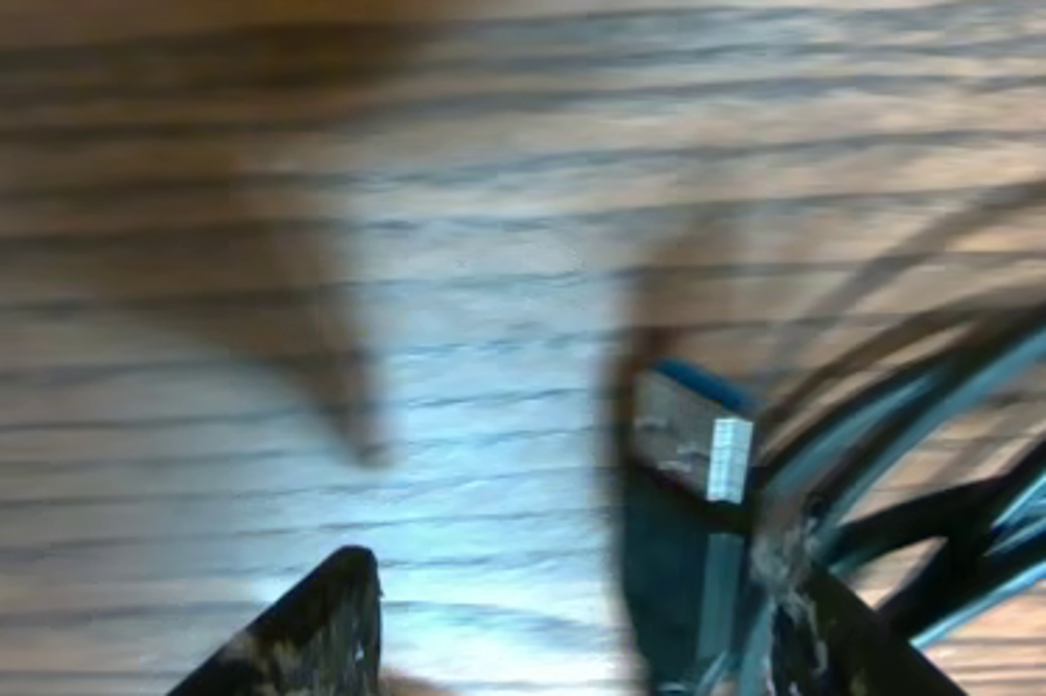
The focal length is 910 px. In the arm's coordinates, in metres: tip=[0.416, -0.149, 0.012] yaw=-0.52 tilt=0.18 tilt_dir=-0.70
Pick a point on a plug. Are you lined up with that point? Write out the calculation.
Plug: at (689, 420)
Where the gripper would land: (556, 482)
Offset right in the image ≈ 0.015 m
Offset up in the image ≈ 0.012 m
Image right, in the arm's axes = (cos(yaw), sin(yaw)) = (cos(-0.52), sin(-0.52)) = (0.868, -0.497)
Image up, in the arm's axes = (-sin(yaw), cos(yaw)) = (0.497, 0.868)
Move = offset right × image right + offset up × image up = 0.015 × (0.868, -0.497) + 0.012 × (0.497, 0.868) = (0.019, 0.003) m
New position = tip + move = (0.416, -0.149) + (0.019, 0.003) = (0.435, -0.146) m
Distance to move = √(0.019² + 0.003²) = 0.019 m
Lined up (within 0.02 m)? 0.019 < 0.02, so yes
